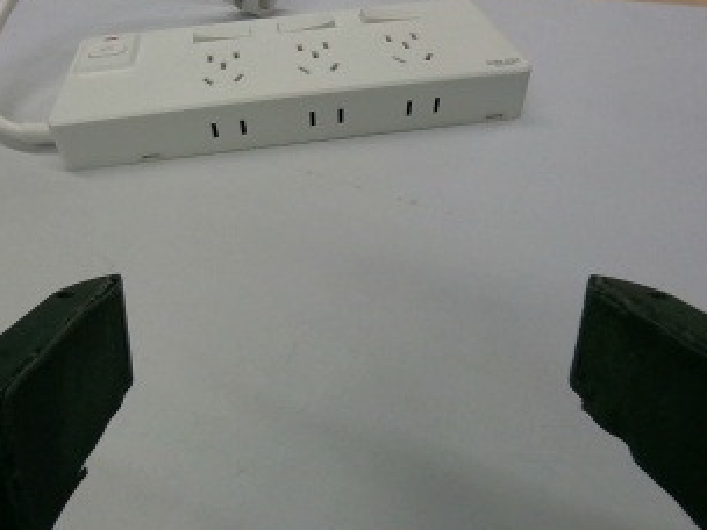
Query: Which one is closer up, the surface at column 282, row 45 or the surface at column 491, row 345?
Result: surface at column 491, row 345
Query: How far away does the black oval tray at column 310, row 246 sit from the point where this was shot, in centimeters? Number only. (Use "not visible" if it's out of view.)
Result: not visible
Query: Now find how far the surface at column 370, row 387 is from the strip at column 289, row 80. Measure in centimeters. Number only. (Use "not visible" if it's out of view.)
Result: 14.3
